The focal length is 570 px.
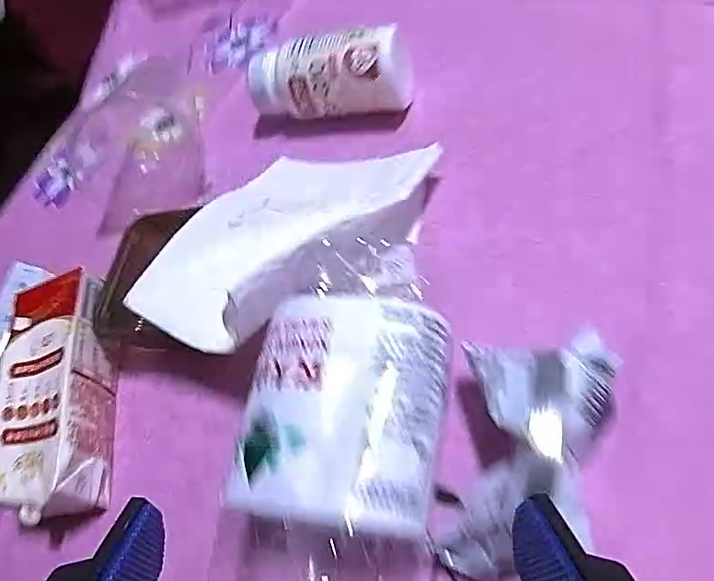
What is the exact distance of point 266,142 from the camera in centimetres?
32.1

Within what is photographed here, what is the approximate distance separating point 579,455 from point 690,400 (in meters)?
0.05

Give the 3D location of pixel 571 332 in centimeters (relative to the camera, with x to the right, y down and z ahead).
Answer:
(8.4, 1.5, 21.0)

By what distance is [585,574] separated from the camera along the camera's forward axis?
0.302ft

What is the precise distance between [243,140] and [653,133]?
229mm

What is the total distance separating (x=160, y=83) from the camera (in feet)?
1.33

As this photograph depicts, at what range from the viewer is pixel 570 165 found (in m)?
0.25

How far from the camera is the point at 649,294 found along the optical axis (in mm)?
208

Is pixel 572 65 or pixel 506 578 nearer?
pixel 506 578

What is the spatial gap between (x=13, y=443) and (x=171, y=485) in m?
0.08

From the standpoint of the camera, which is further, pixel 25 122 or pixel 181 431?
pixel 25 122

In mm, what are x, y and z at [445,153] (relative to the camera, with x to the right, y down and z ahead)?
(44, -69, 276)

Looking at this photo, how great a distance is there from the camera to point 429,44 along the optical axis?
12.87 inches

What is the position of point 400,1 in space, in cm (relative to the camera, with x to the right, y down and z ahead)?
(3.2, -20.4, 36.1)

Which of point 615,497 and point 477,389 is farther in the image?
point 477,389

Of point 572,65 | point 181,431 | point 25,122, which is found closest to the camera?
point 181,431

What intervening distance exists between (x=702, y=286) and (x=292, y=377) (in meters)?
0.17

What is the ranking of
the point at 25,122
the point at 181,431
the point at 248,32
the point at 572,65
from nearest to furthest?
the point at 181,431, the point at 572,65, the point at 248,32, the point at 25,122

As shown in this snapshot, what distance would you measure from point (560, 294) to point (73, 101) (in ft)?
4.37

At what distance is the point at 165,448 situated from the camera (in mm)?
234

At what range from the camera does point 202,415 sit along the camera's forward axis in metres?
0.24

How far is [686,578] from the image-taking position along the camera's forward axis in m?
0.15

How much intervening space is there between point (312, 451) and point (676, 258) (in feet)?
0.56
